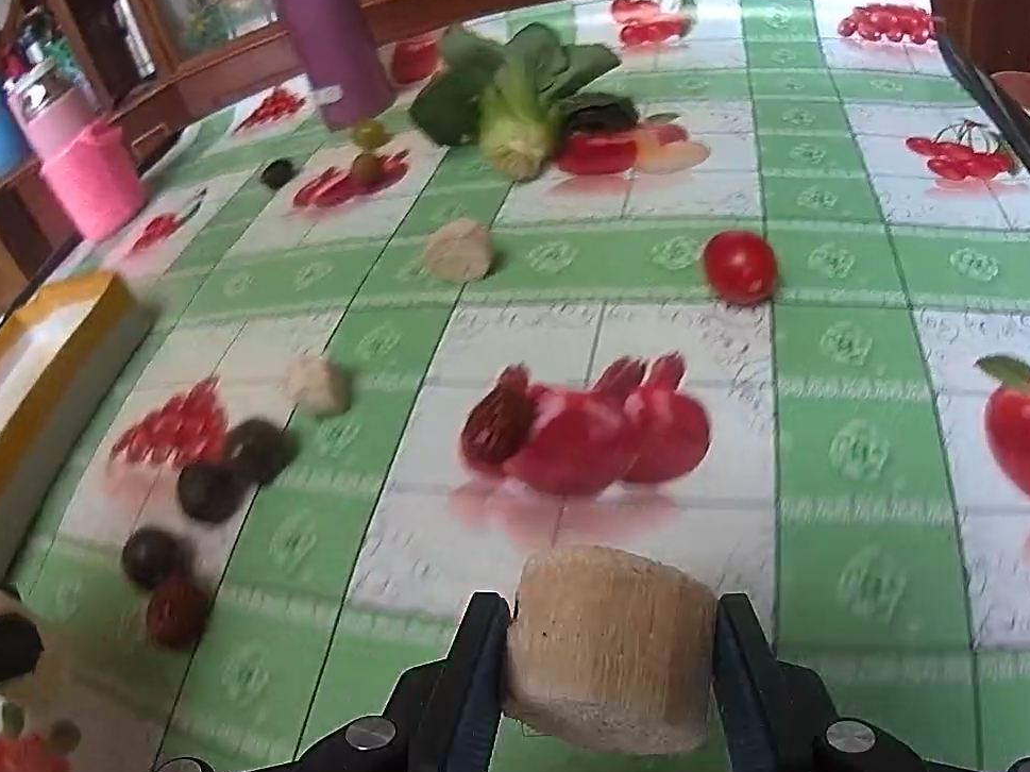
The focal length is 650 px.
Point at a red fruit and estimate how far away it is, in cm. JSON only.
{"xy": [740, 262], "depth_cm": 23.5}
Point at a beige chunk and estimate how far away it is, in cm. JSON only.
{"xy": [456, 252], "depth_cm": 27.4}
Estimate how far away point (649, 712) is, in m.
0.100
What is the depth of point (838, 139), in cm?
32.6
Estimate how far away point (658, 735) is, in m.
0.105
